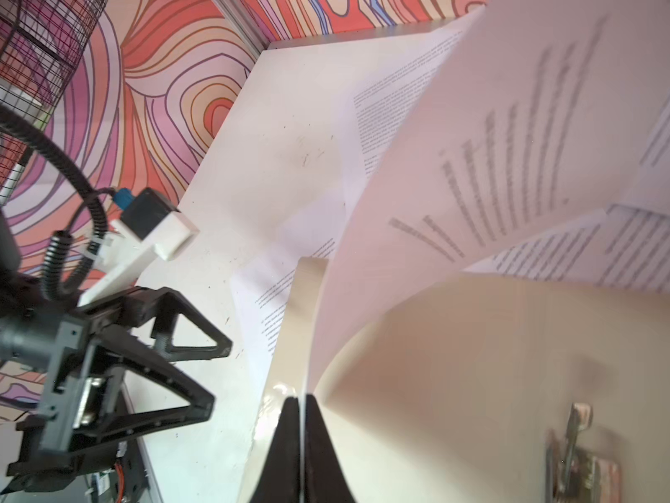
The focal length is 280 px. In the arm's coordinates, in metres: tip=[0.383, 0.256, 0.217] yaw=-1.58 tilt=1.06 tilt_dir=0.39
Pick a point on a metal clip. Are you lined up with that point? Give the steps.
Metal clip: pixel (583, 477)
Where the gripper would land if lowered vertically: (426, 403)
Gap right in the picture ≈ 0.089 m
Gap up in the picture ≈ -0.040 m
Picture right, in the arm's axes = (cos(yaw), sin(yaw)) = (cos(-1.58), sin(-1.58)) = (-0.009, -1.000)
Picture up, in the arm's axes = (-sin(yaw), cos(yaw)) = (1.000, -0.009)
Move = gap right * picture right + gap up * picture up = 0.089 * (-0.009, -1.000) + (-0.040) * (1.000, -0.009) = (-0.041, -0.089) m
Goal = tip + move = (0.383, 0.256) + (-0.041, -0.089) = (0.342, 0.167) m
Length of the move = sqrt((-0.041)^2 + (-0.089)^2) = 0.098 m
Lined up (within 0.02 m)? 0.098 >= 0.02, so no
